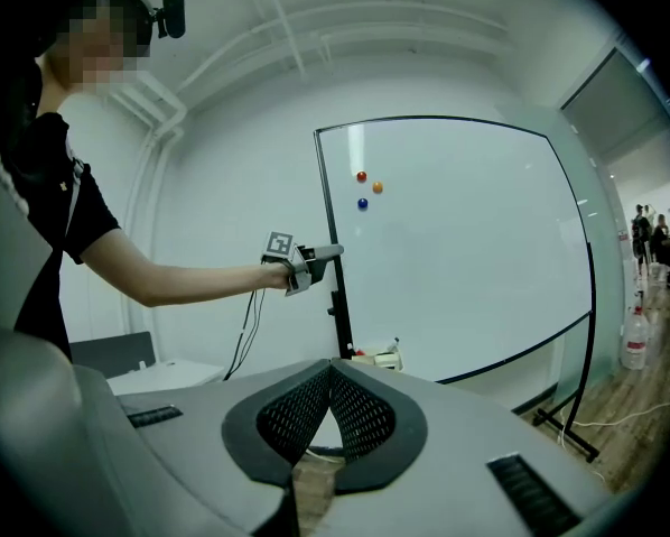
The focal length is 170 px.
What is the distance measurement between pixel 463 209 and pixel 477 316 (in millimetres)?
319

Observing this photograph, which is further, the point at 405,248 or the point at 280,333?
the point at 280,333

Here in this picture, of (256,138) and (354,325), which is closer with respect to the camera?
(354,325)

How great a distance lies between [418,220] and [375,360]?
1.245 ft

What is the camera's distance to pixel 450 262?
1.382 ft

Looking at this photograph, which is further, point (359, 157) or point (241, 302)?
point (241, 302)

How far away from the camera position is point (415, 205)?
446mm

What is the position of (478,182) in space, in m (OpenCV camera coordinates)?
(0.465, -0.283, 0.423)

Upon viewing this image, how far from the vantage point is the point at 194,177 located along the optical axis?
112.3 cm

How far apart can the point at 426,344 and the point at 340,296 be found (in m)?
0.28

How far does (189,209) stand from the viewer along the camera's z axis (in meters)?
1.08

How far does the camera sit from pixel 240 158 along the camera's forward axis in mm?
1077

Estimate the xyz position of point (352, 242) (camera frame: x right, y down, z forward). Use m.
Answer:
(0.048, -0.071, 0.462)

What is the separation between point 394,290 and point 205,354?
1280 mm

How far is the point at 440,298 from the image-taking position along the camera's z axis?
1.371 feet

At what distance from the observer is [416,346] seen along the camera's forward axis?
412 millimetres

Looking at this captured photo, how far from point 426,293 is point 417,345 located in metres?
0.15

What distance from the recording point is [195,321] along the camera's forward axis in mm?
946

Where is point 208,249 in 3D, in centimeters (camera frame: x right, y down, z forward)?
(-87.6, -14.0, 101.8)

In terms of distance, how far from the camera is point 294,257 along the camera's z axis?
0.38 meters

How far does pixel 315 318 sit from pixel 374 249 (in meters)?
0.58
